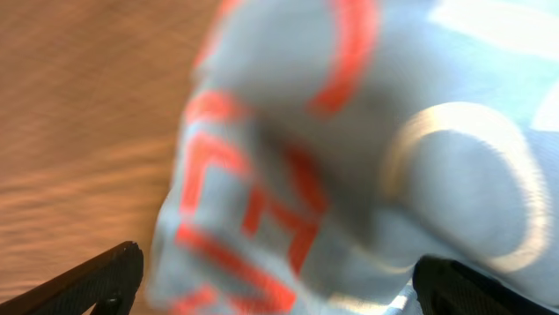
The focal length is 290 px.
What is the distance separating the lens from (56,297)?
0.060m

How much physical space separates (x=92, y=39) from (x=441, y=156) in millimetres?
157

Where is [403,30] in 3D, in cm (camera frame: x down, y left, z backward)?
(-4.8, -4.7, -10.6)

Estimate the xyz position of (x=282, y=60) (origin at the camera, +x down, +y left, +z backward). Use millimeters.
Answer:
(-39, -1, -116)

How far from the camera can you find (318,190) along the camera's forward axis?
120 mm

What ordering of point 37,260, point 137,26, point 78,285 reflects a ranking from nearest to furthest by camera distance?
point 78,285
point 137,26
point 37,260

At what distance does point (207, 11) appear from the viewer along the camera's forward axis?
0.119 meters

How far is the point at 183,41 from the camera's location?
0.122m

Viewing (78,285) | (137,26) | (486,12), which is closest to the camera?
(78,285)

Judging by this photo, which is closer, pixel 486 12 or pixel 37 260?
pixel 486 12

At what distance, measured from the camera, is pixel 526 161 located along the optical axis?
103 mm

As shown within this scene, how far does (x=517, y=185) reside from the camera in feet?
0.343

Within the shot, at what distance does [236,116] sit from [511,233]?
0.382 ft

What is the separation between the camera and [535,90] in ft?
0.330

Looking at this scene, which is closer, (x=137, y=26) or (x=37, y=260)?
(x=137, y=26)

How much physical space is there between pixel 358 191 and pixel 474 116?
0.051 metres

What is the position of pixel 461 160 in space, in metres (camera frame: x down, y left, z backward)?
(0.001, -0.069, -0.107)

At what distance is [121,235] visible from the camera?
14.1 cm

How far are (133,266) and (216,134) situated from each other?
0.196 ft

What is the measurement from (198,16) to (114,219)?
0.103m

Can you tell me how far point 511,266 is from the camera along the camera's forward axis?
0.108 m
